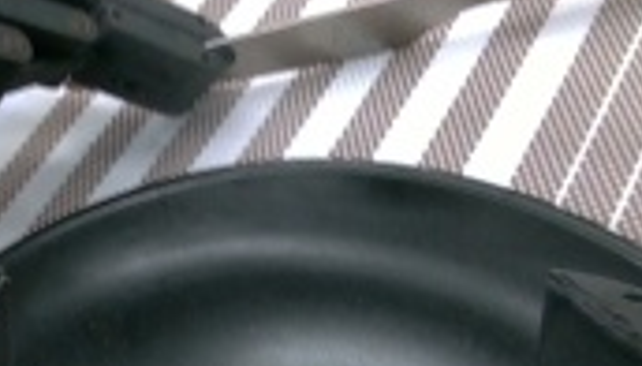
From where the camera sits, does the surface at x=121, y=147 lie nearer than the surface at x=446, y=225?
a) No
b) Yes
a) No
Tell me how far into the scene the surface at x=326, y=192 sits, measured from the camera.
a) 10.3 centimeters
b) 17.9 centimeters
b) 17.9 centimeters
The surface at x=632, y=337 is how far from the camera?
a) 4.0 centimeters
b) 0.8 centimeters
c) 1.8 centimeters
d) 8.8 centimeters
d) 8.8 centimeters
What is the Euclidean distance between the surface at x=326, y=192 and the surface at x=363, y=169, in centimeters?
0.9 centimeters
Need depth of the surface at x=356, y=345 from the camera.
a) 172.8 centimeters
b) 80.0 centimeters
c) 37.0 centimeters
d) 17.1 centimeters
d) 17.1 centimeters
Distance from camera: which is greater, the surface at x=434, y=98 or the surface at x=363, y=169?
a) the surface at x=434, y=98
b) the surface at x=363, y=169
a) the surface at x=434, y=98
